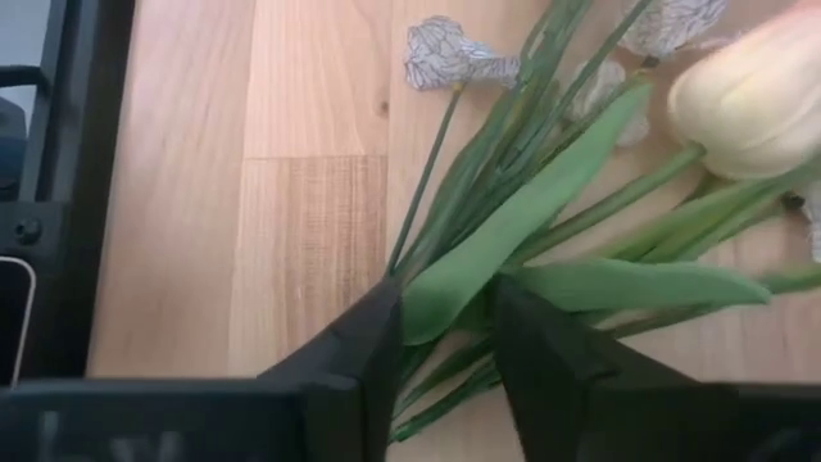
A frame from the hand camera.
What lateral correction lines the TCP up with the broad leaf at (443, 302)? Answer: Left 0.3 cm
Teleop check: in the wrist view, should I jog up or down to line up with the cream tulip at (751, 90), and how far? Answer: Up 5.2 cm
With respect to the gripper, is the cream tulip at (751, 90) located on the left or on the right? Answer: Right
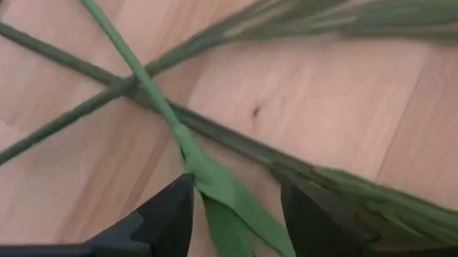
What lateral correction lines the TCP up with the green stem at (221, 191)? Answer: Left 0.7 cm
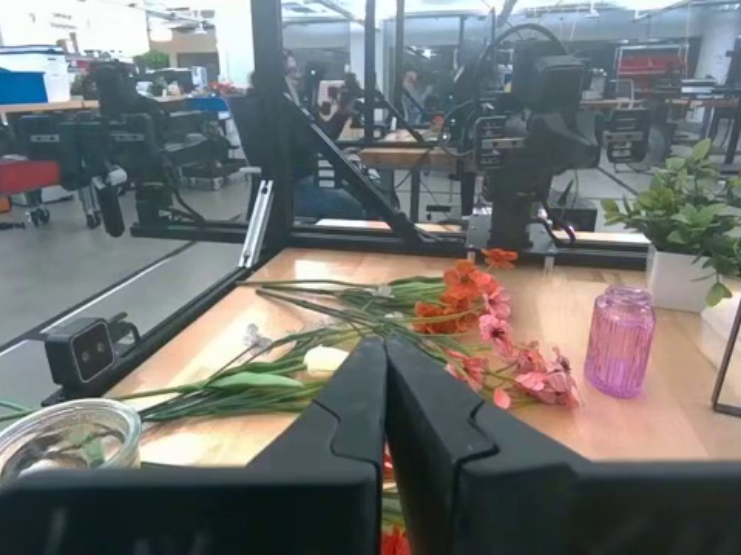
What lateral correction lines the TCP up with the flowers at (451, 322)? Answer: Right 9.5 cm
